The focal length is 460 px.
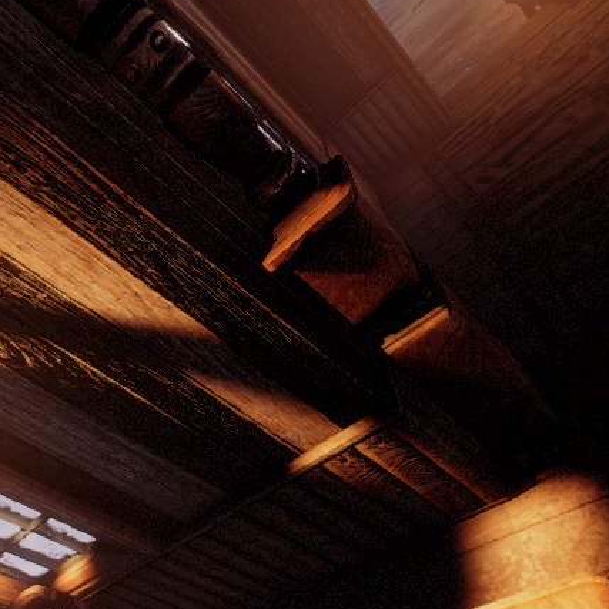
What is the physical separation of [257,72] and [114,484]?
13.1 ft

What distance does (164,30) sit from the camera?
3.94 ft

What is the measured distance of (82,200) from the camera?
1316 mm

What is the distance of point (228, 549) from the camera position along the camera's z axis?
2410mm

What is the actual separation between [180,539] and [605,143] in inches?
140

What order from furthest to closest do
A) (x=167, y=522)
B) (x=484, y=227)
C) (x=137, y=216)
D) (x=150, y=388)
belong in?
(x=484, y=227) → (x=167, y=522) → (x=150, y=388) → (x=137, y=216)

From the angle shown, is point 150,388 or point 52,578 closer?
point 150,388

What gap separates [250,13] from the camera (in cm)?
442

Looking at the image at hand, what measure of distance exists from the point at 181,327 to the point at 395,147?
4.31 m

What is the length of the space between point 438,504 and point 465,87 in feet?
15.2

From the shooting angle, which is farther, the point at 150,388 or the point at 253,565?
the point at 253,565

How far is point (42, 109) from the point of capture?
1235mm

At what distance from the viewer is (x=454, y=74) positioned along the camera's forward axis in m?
8.33

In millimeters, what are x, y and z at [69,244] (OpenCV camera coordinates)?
(-751, -192, 1397)

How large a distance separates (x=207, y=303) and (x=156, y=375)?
41 centimetres

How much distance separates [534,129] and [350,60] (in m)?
1.98

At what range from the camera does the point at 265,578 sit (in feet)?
8.52

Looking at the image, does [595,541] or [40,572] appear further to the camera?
[40,572]

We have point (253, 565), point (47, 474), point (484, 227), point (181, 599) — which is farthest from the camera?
point (484, 227)

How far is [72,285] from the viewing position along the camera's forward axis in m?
1.49

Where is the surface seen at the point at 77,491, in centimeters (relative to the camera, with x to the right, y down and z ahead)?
(-111, 90, 215)

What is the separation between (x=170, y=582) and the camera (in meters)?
2.61

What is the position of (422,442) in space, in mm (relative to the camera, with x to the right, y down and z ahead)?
(483, 571, 1943)
